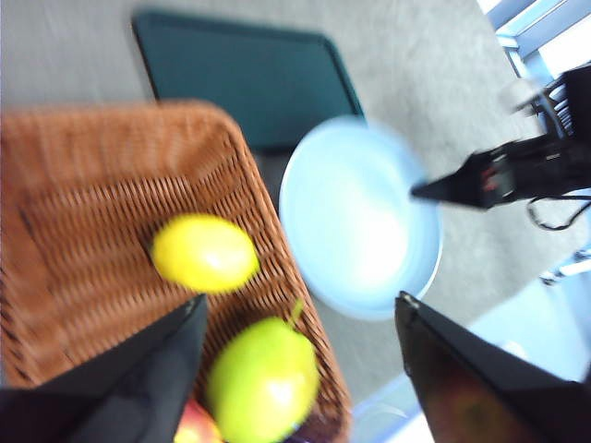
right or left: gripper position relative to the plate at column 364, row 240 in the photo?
Left.
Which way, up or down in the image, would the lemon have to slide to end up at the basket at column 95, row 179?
Up.
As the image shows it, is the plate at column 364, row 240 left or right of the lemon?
Right.
